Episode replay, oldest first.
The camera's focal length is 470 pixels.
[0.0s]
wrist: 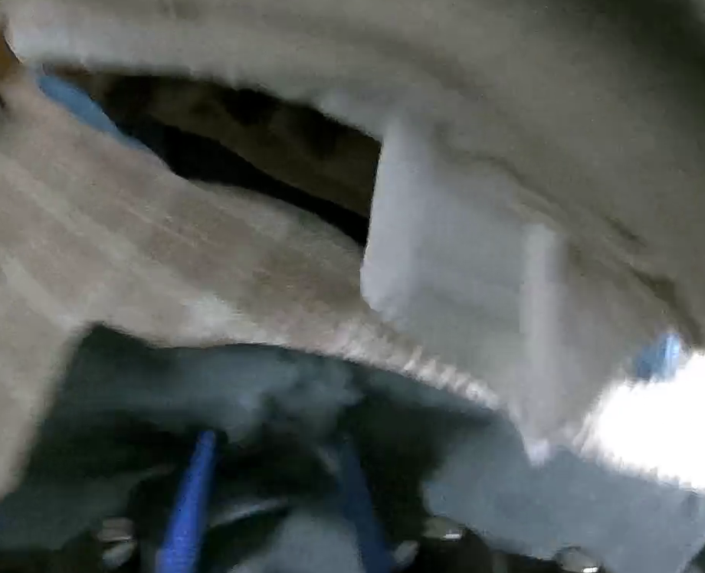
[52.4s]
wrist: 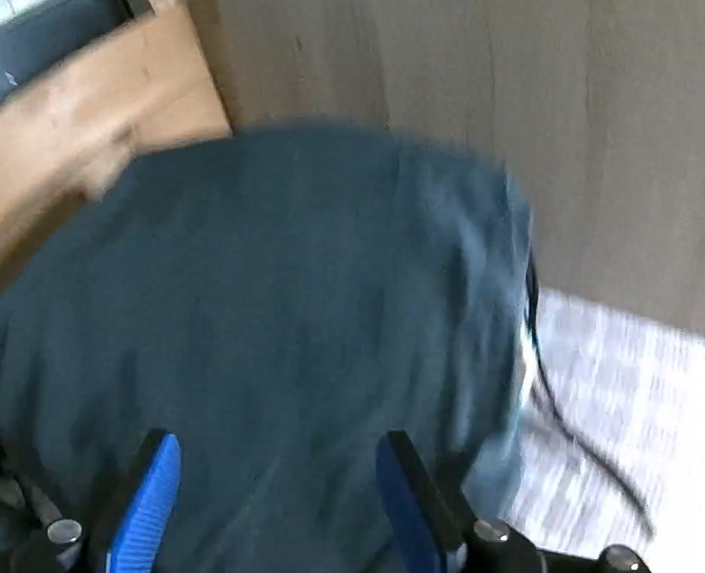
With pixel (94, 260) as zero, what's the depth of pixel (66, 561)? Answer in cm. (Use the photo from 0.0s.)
-12.3
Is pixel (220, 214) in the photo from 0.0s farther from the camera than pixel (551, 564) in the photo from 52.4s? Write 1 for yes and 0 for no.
1
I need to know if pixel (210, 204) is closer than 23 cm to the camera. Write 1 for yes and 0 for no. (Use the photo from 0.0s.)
1
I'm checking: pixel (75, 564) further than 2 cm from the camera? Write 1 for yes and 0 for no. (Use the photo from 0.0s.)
1
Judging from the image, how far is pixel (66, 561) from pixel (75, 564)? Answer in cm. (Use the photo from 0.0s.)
0.2
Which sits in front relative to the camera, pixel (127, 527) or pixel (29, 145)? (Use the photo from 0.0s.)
pixel (127, 527)
